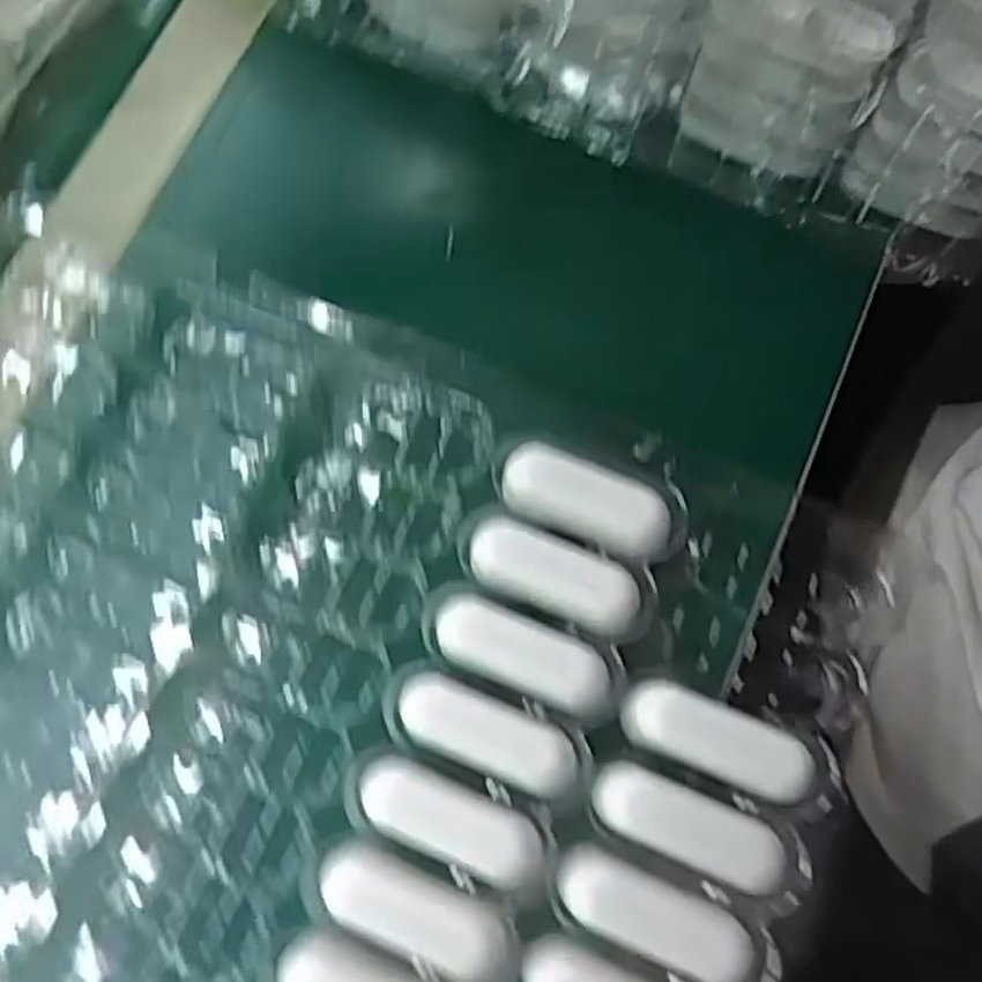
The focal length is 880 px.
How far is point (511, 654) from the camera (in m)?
0.312
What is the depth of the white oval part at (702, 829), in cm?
29.7
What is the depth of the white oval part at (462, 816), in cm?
30.5
